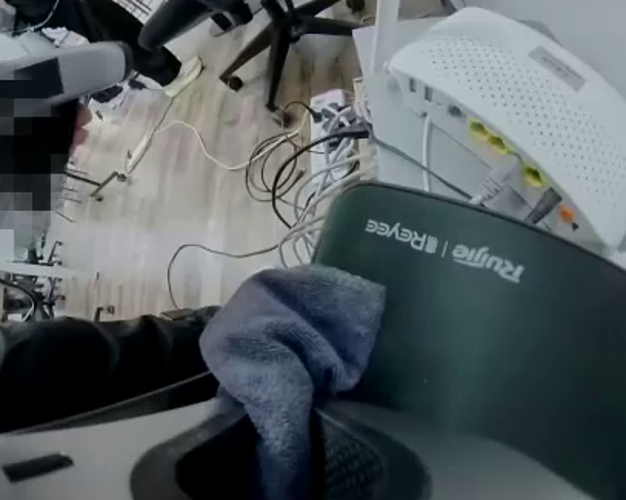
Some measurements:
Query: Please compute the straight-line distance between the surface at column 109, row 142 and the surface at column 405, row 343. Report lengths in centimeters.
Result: 234.8
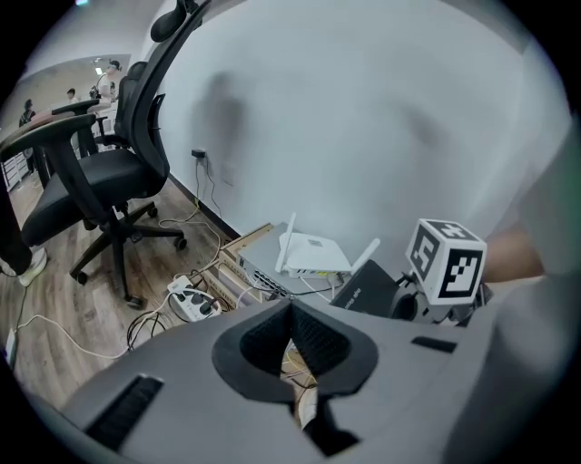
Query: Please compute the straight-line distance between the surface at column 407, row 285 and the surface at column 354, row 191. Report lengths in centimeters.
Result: 28.5
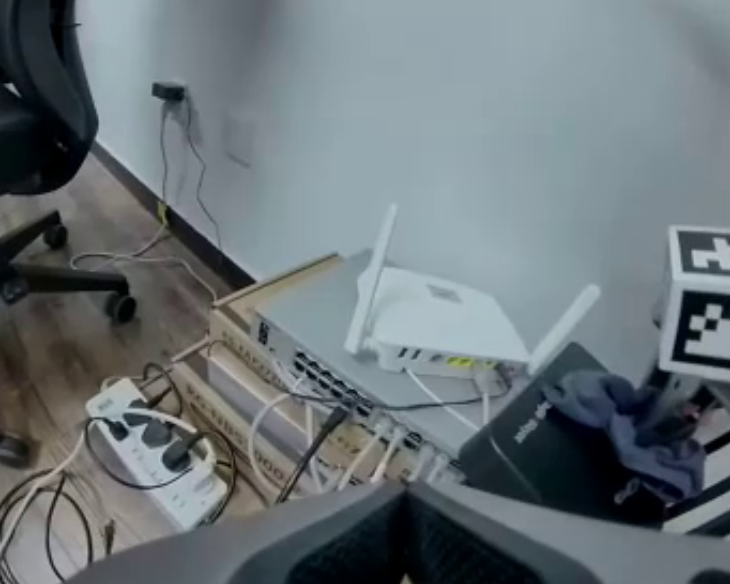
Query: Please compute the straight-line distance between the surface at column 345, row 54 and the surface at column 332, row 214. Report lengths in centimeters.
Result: 25.6
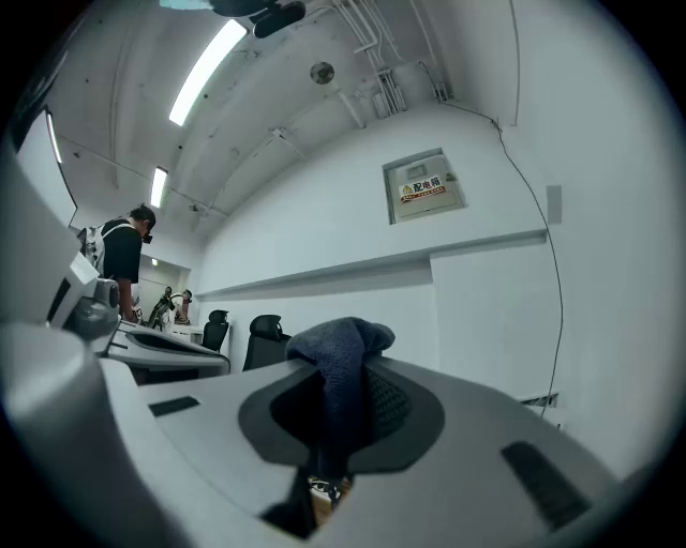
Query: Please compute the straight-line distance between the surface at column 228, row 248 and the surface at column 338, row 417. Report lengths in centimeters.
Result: 299.5
